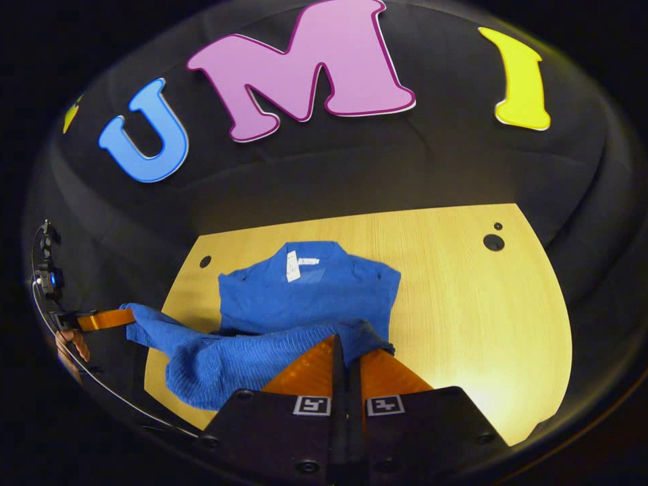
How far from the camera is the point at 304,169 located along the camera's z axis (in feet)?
1.545

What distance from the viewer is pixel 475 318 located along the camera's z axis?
30.5cm

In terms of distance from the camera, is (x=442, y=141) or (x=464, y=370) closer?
(x=464, y=370)

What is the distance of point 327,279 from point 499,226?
0.473 m

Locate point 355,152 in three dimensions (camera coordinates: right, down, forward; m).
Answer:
(0.062, -0.213, 0.408)

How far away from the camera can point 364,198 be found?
0.545 metres

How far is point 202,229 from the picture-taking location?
2.396 ft

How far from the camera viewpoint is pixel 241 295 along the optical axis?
51.4cm

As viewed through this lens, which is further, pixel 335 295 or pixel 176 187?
pixel 176 187

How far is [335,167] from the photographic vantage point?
1.493ft

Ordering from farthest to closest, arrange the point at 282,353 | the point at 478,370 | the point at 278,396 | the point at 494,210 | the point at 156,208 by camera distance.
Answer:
the point at 156,208 → the point at 494,210 → the point at 478,370 → the point at 282,353 → the point at 278,396

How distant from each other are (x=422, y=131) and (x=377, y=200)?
0.812ft

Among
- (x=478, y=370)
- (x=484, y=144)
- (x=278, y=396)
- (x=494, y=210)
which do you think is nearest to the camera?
(x=278, y=396)

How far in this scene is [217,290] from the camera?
57.5 centimetres

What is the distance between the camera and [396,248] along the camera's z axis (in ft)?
1.613

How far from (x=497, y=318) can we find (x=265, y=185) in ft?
2.049

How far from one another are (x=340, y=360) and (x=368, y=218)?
532 mm

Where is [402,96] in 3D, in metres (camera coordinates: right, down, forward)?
(0.126, -0.285, 0.268)

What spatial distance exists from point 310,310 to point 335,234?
252mm

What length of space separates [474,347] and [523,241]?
0.334 m

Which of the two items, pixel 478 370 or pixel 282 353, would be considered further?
pixel 478 370

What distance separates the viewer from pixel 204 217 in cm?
66.0

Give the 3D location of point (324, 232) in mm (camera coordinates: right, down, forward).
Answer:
(1, -33, 609)
